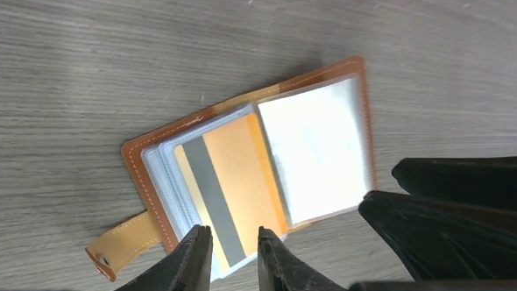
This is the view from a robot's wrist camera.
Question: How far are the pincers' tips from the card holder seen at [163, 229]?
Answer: 0.067m

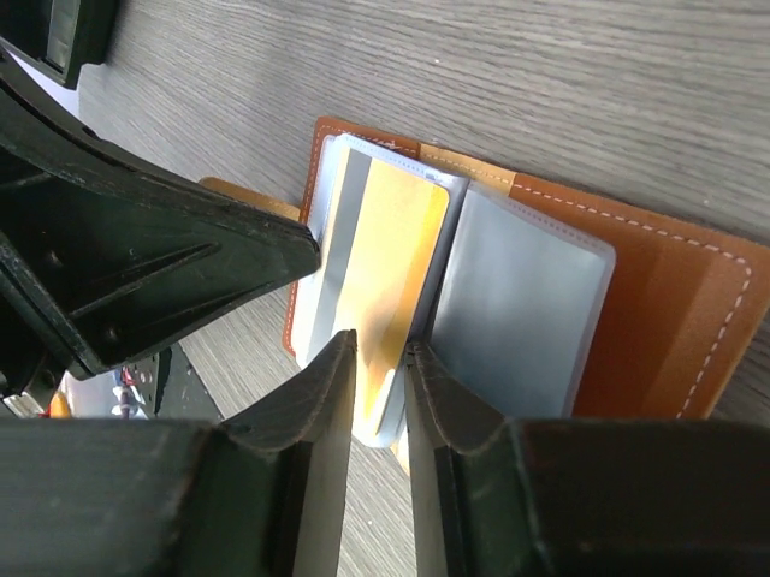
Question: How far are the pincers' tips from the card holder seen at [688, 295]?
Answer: 0.086m

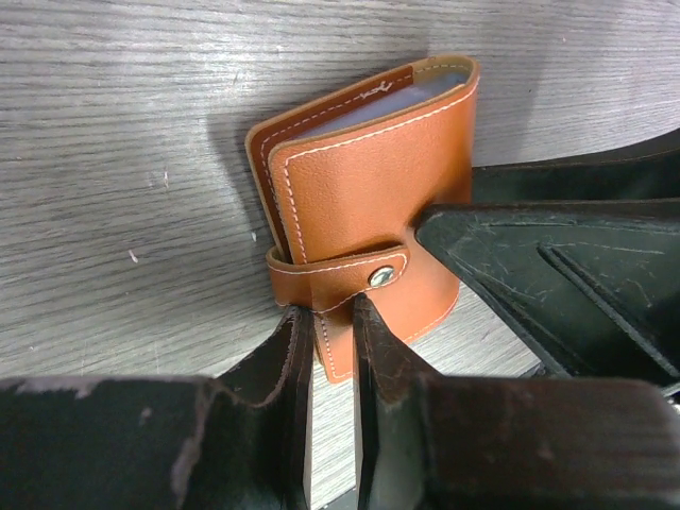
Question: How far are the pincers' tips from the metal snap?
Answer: 0.025m

